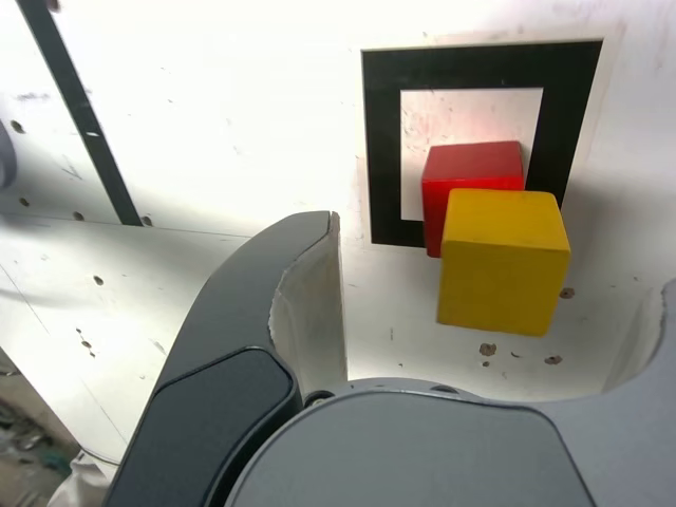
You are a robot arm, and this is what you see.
> To grasp the yellow cube at (x=506, y=259), what opening width is needed? [cm]
4.0 centimeters
> Checking: how far is the yellow cube at (x=506, y=259) from my camera right now? [cm]
13.7 centimeters
> How far is the red cube at (x=470, y=166) from me, looking through this camera? [cm]
17.7 centimeters
> please estimate depth for the black strip at (x=85, y=115)
[cm]
25.5 centimeters
